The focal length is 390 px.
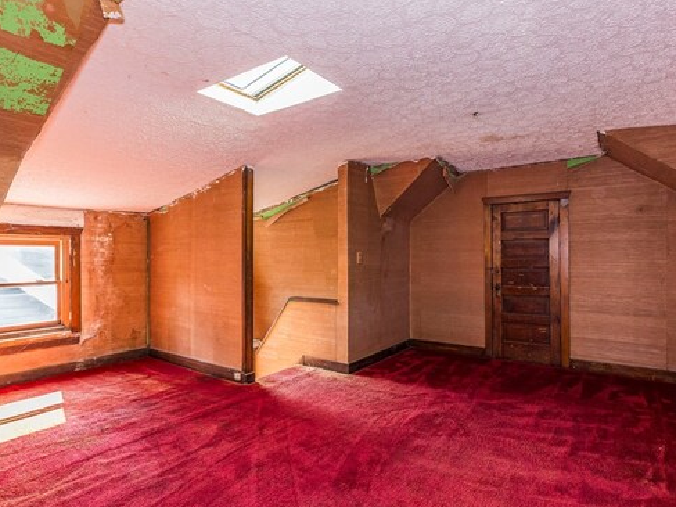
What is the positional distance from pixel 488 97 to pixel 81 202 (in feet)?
13.7

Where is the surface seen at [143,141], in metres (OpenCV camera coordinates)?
(-1.47, -0.84, 3.03)

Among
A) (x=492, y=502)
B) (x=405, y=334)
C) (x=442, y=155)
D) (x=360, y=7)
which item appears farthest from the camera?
(x=405, y=334)

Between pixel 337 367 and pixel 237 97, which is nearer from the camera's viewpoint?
pixel 237 97

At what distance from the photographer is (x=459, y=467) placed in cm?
235

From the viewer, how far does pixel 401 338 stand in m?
5.27

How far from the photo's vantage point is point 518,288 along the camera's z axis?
4.73 metres

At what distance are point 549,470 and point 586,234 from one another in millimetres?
2963

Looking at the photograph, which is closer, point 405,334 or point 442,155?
point 442,155

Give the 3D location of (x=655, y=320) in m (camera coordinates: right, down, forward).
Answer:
(3.27, 0.69, 3.97)

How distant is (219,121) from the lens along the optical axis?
286cm

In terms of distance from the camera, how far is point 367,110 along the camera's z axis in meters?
2.84

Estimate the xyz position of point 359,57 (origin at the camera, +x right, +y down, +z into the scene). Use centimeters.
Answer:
(12, -103, 208)

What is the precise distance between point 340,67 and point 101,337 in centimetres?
430

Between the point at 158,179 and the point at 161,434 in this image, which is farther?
the point at 158,179

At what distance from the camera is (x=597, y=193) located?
14.1ft

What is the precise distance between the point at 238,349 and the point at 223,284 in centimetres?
69

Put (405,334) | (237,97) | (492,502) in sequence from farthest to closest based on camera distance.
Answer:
(405,334)
(237,97)
(492,502)

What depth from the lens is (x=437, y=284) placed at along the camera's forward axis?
17.3 feet

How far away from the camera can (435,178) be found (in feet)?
15.7

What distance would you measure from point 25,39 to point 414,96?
2.02 metres

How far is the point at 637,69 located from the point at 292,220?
4.16 meters

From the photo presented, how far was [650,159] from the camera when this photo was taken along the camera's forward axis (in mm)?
3355
